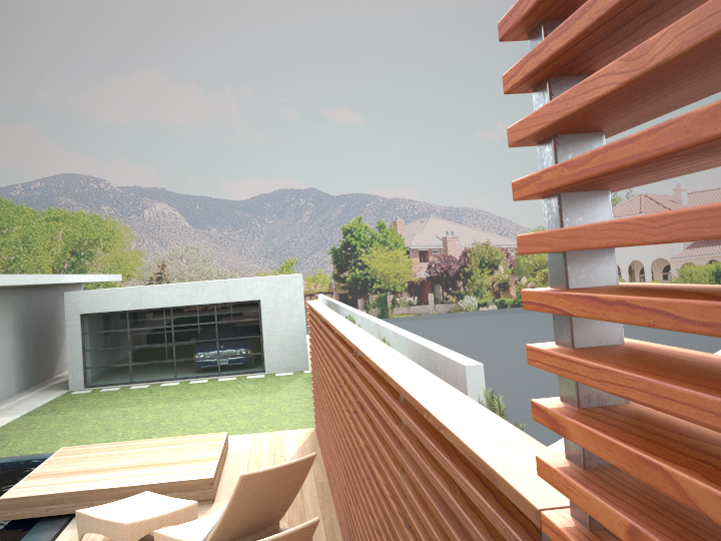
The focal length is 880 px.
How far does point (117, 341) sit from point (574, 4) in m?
25.6

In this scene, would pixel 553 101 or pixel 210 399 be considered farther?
pixel 210 399

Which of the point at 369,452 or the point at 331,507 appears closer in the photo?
the point at 369,452

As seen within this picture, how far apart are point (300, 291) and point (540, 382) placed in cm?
735

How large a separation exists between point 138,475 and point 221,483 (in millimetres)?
901

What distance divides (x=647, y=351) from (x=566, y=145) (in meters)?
0.32

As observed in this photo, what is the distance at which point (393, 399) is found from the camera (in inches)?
128

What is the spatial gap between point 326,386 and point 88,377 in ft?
61.7

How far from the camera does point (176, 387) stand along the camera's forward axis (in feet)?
79.4

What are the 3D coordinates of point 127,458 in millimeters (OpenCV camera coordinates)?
(-2567, 2061, 9946)

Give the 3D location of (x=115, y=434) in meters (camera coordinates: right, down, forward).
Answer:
(-4.61, 3.07, 16.96)

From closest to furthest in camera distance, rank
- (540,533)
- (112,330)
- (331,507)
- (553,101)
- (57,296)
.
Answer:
(553,101) < (540,533) < (331,507) < (112,330) < (57,296)

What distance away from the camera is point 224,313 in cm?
2595

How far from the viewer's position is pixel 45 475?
9.38 metres

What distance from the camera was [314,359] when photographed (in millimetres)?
10467

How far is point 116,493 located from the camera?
8.57 meters

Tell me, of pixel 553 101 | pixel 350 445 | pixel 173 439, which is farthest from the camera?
pixel 173 439

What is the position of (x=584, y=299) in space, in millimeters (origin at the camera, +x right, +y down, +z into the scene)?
(280, 35, 1111)

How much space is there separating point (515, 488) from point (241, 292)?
24.6 metres

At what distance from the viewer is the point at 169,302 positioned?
25.7 meters

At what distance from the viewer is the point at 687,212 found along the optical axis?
81 cm

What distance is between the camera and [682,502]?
0.89 m
